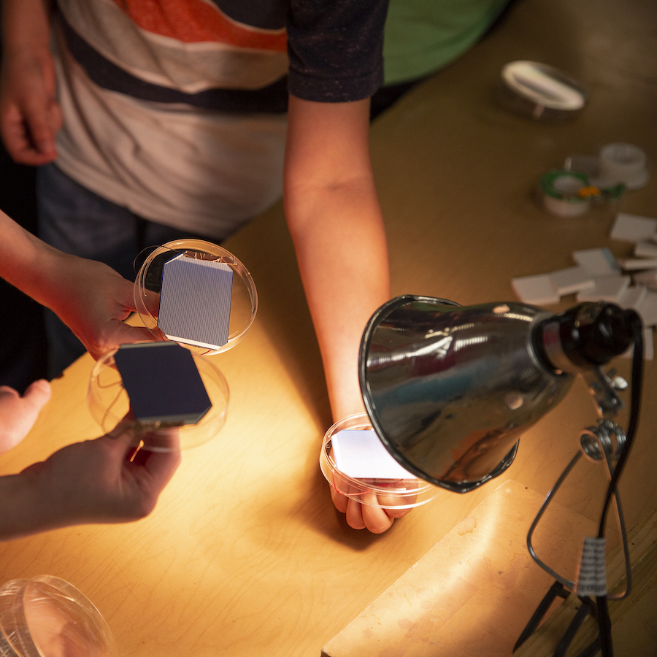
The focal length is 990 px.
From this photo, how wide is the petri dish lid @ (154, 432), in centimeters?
9.3
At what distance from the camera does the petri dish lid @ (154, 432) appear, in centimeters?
64.4
